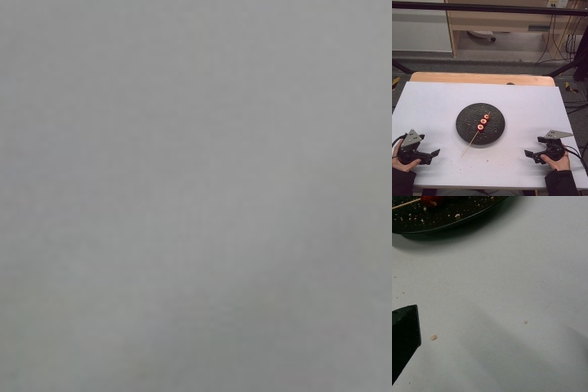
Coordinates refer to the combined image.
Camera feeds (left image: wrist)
- What's the spatial distance between pixel <196, 325> and pixel <240, 14> (m)? Return JSON.
- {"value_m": 0.061}
- what depth is pixel <196, 325> at
Give it in m. Return JSON.
- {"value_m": 0.131}
- How far off is pixel <111, 260> from whoever took this picture (m)? Return JSON.
- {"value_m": 0.134}
